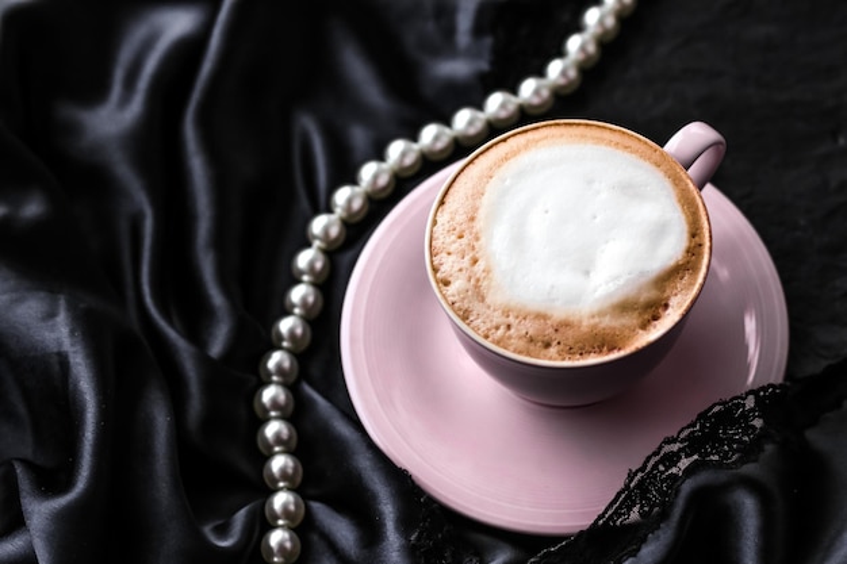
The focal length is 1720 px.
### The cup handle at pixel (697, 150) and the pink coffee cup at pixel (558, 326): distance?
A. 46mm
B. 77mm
B

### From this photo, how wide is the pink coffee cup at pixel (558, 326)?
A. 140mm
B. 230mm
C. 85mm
C

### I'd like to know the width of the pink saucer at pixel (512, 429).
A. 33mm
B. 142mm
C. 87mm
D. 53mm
B

